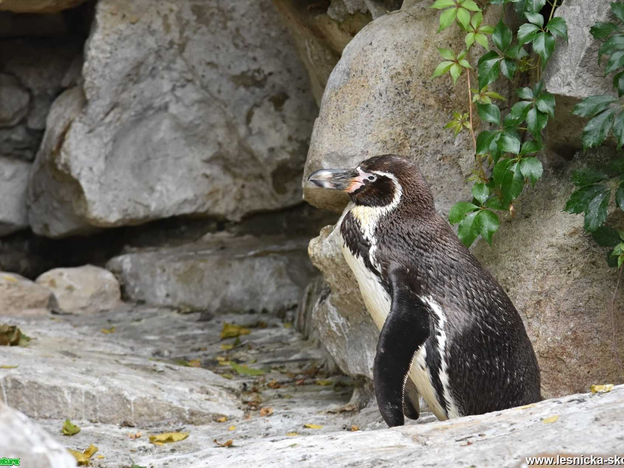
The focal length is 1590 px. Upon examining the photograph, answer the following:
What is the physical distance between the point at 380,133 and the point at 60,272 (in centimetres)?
513

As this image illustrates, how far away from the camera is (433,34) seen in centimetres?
704

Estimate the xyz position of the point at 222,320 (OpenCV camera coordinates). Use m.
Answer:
(-0.62, 0.60, 11.10)

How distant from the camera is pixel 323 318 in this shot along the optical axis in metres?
7.86

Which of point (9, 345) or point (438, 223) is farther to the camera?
point (9, 345)

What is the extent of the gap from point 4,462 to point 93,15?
30.2 ft

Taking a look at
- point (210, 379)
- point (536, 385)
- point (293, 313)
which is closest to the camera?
point (536, 385)

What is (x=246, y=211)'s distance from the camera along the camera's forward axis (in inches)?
495

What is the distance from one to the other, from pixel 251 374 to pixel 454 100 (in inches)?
93.3

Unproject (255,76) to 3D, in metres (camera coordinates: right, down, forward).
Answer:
(-0.44, -1.20, 12.17)

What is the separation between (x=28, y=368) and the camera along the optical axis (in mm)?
7147

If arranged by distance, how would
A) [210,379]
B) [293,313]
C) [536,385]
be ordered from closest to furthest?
[536,385], [210,379], [293,313]

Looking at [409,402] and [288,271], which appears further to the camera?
[288,271]

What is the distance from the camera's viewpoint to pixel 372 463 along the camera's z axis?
4.07 meters

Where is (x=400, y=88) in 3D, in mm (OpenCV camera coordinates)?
(396, -652, 7127)

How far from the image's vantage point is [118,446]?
6.24 metres

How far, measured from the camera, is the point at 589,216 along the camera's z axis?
597 cm

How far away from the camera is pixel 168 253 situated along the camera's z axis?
12.4 m

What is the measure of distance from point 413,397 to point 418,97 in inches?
64.2

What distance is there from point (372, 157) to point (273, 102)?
20.5ft

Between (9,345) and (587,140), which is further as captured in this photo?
(9,345)

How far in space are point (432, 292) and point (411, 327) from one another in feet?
0.80

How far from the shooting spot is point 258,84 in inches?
480
